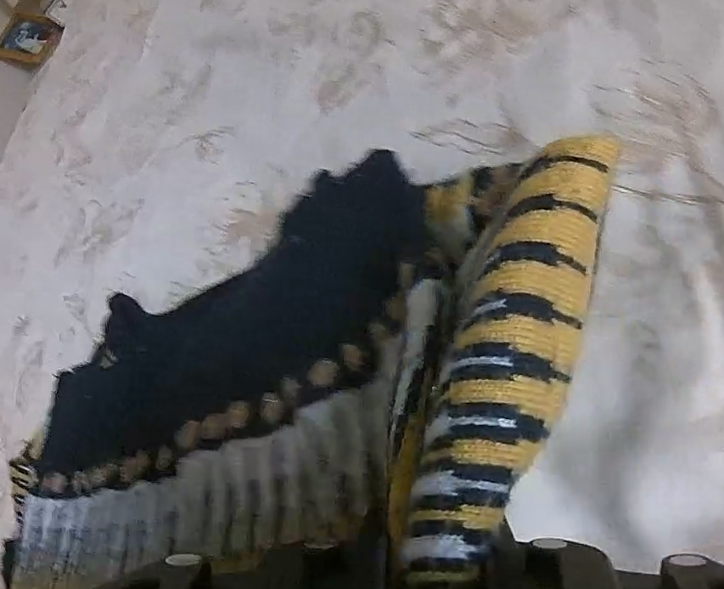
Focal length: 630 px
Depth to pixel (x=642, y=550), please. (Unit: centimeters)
13

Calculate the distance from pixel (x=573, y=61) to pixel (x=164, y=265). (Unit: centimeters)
23

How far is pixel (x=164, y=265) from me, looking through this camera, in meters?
0.33

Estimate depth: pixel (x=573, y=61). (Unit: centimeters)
21

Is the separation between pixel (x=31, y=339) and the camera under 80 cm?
yes

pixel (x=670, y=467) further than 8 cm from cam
yes

